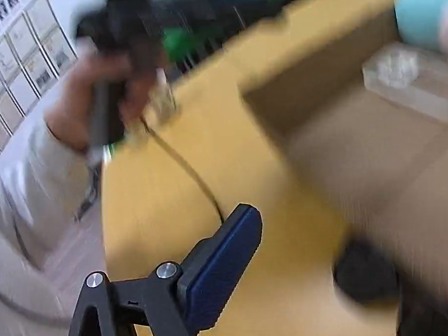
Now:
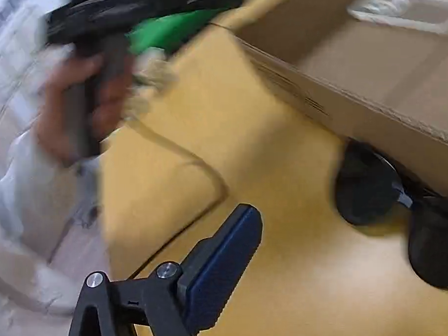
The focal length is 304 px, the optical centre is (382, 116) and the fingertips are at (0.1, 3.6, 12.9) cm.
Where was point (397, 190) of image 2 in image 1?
[391, 279]
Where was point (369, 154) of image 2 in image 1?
[368, 244]
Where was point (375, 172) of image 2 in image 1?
[373, 261]
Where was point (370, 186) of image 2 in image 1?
[366, 274]
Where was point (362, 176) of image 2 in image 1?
[359, 265]
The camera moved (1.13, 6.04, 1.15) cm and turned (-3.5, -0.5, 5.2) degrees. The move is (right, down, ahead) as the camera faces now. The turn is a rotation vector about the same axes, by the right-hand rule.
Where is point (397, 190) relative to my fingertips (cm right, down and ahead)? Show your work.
In image 1: (391, 279)
Lens distortion: too large to triangulate
Depth ≈ 19.7 cm
Right of the camera = (x - centre x) · depth / focal length = (397 - 382) · 19.7 / 304 = 1.0 cm
Down from the camera = (y - centre y) · depth / focal length = (190 - 116) · 19.7 / 304 = 4.8 cm
Offset = (right, down, depth) - fingertips = (1.0, 4.8, 19.7) - (0.1, 3.6, 12.9) = (0.9, 1.2, 6.8) cm
Between the fingers? no
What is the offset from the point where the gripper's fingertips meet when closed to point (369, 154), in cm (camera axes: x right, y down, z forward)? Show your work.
In image 1: (368, 244)
Lens distortion: too large to triangulate
Depth ≈ 21.8 cm
Right of the camera = (x - centre x) · depth / focal length = (369 - 382) · 21.8 / 304 = -0.9 cm
Down from the camera = (y - centre y) · depth / focal length = (154 - 116) · 21.8 / 304 = 2.7 cm
Offset = (right, down, depth) - fingertips = (-0.9, 2.7, 21.8) - (0.1, 3.6, 12.9) = (-1.0, -0.9, 8.9) cm
Between the fingers? no
